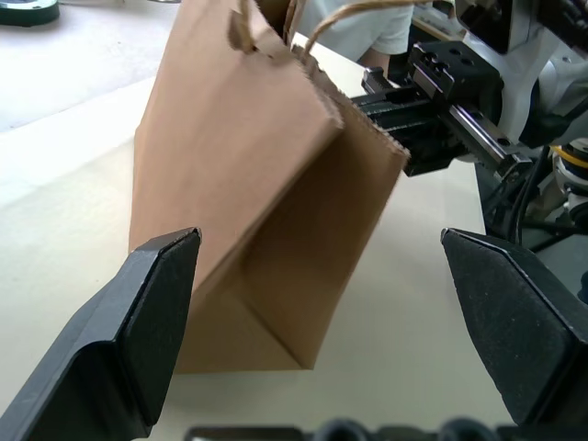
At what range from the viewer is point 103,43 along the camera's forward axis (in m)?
0.365

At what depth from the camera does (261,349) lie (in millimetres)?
191

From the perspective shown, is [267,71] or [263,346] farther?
[263,346]

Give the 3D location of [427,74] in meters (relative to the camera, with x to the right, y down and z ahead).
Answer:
(0.066, -0.073, 0.172)

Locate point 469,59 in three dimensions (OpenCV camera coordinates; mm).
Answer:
(86, -80, 172)

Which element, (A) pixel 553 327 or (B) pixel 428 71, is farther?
(B) pixel 428 71

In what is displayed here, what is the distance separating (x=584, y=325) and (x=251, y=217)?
8.3 cm

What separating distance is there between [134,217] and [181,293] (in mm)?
153

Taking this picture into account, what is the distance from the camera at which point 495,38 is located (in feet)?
0.564

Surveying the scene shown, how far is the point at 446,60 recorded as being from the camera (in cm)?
16.8

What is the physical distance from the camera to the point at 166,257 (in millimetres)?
78

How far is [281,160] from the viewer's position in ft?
0.349

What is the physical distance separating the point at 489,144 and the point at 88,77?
0.320 metres

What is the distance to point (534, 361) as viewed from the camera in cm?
6.7

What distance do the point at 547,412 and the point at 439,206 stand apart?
0.342 m

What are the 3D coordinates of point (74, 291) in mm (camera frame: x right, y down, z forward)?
(-108, 32, 182)

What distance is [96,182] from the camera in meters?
0.236

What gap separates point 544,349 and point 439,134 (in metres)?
0.140

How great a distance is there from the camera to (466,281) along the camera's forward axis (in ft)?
0.304

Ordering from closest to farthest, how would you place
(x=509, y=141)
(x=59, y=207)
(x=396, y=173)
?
(x=396, y=173), (x=509, y=141), (x=59, y=207)

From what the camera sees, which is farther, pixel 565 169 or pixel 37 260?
pixel 565 169

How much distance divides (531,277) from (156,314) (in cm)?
7.4

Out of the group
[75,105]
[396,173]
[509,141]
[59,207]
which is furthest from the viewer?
[75,105]
